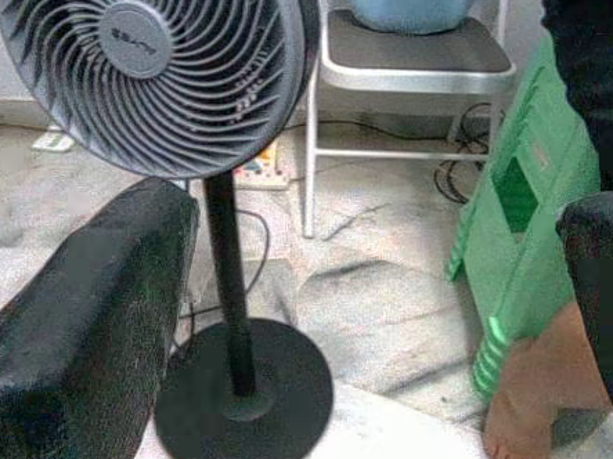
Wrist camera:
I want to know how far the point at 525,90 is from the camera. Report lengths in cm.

Around 83.3 cm.

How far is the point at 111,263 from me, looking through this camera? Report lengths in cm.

Roughly 7.1 cm from the viewpoint.

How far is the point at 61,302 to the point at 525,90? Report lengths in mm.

Close to 877 mm.

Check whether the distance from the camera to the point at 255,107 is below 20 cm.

nope

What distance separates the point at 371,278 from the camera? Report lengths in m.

Its depth is about 1.158 m.

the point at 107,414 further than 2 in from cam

yep

